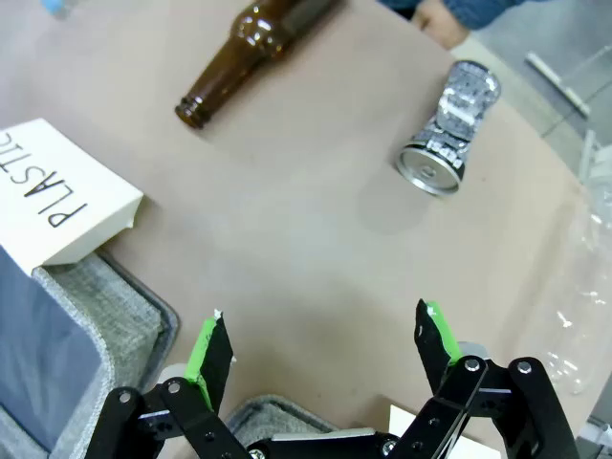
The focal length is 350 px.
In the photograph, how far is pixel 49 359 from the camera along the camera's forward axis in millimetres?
221

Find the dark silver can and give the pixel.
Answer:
(449, 129)
